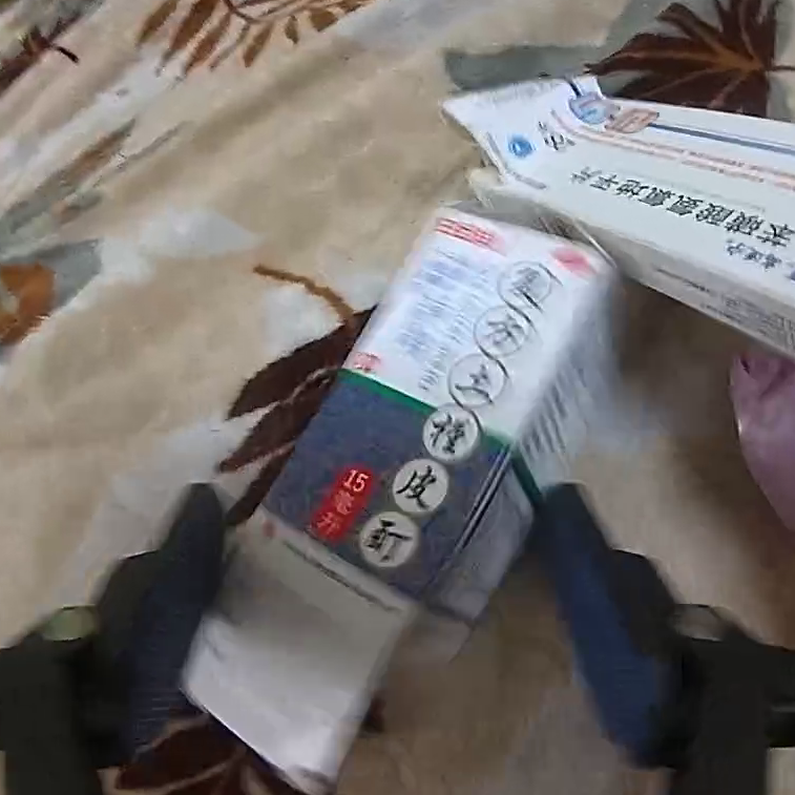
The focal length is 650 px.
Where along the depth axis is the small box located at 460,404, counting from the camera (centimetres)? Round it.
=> 11
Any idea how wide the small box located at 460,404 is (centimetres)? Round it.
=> 5
